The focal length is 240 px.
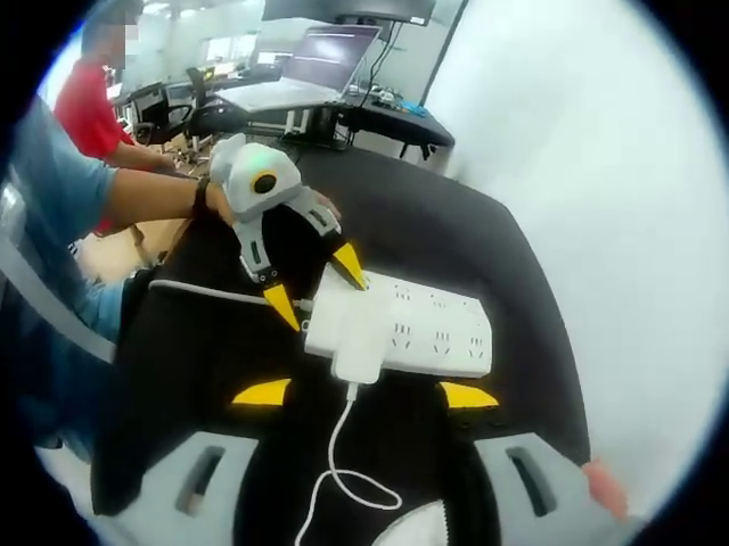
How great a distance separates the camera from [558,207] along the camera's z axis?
1.418 ft

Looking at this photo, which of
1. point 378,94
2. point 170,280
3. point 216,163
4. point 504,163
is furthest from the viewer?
point 378,94

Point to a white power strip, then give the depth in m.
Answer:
(427, 330), 0.230 m

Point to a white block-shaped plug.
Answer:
(359, 341)

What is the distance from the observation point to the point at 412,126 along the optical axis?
3.548 feet

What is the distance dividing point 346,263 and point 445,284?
0.166 meters

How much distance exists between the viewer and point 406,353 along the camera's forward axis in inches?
8.48

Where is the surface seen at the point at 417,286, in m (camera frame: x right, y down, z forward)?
(0.059, 0.013, 0.273)

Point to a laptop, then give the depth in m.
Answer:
[308,80], 0.520 m

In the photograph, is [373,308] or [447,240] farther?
[447,240]

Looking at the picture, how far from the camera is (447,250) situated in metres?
0.384

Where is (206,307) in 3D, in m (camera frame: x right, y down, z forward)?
(-0.166, 0.035, 0.211)

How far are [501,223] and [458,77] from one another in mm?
1348

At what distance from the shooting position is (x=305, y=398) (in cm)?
19.1

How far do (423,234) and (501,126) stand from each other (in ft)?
2.384

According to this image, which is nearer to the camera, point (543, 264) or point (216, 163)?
point (216, 163)

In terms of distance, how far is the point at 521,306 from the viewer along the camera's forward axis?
35.2cm

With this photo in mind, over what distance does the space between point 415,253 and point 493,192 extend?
59.1 cm

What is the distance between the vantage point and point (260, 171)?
0.183m

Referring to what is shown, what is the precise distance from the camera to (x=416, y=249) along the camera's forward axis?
360mm
